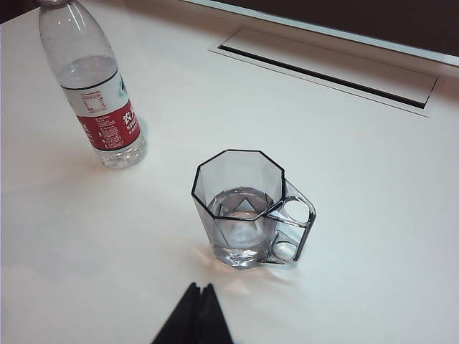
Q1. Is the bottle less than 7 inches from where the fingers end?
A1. no

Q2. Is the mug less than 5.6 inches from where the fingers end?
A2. no

